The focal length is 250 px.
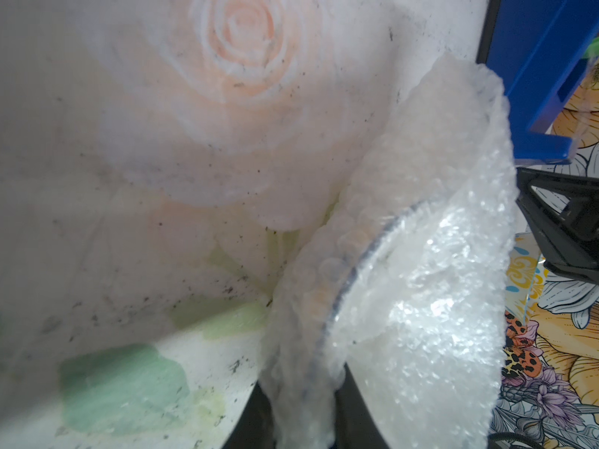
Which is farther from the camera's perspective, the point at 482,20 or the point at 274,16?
the point at 482,20

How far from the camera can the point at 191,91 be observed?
0.079 m

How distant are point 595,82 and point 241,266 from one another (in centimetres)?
66.7

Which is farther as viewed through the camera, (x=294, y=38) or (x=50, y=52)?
(x=294, y=38)

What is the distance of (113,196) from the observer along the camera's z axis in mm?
75

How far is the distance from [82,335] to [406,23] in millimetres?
182

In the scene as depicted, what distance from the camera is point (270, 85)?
92 millimetres

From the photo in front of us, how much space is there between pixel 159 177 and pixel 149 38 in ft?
0.119

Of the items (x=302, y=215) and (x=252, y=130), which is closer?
(x=252, y=130)

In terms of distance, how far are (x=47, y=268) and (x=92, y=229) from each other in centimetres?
1.4

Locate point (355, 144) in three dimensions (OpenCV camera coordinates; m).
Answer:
(0.028, -0.037, 0.123)

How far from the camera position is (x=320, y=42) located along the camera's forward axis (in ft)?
0.327

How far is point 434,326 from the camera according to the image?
0.125 metres

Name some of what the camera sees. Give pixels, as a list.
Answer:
- wrap (422, 311)

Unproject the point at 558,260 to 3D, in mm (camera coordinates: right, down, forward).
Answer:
(216, 28, 202)

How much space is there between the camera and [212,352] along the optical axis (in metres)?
0.106

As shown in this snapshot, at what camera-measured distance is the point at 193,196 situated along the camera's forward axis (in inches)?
3.42

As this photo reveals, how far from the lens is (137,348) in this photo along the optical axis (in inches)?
3.50
